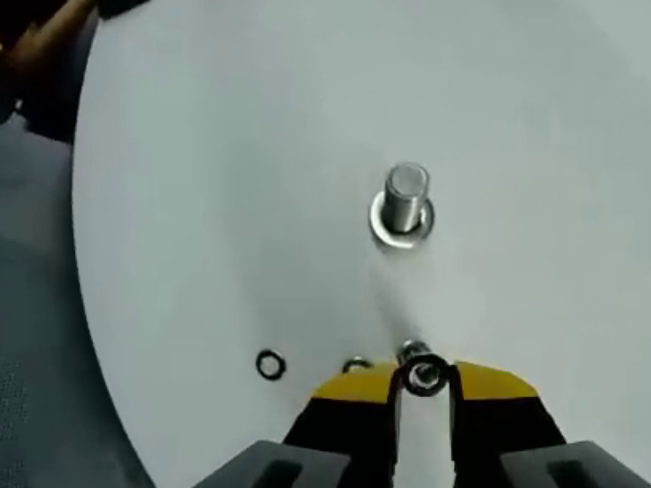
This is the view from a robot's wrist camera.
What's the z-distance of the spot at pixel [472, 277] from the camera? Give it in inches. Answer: Approx. 7.2 inches
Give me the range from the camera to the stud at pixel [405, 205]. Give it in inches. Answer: Approx. 5.6 inches
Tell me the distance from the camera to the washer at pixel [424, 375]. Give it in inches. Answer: Approx. 4.7 inches
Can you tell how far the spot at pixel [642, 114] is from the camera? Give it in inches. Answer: Approx. 7.2 inches
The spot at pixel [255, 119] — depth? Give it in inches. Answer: Approx. 9.0 inches
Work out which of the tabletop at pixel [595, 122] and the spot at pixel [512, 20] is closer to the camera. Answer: The tabletop at pixel [595, 122]
